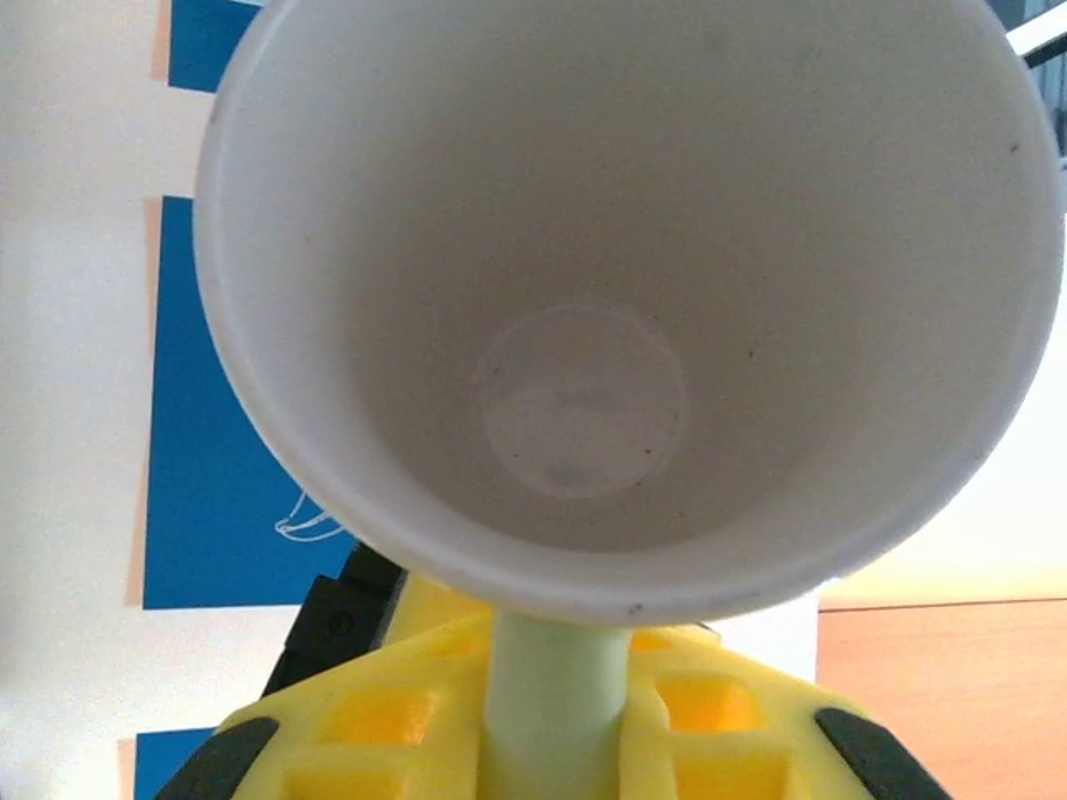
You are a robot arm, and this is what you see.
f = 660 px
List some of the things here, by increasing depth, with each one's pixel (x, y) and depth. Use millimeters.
1. blue poster: [159, 755]; 657 mm
2. blue poster: [204, 34]; 664 mm
3. blue poster: [227, 525]; 670 mm

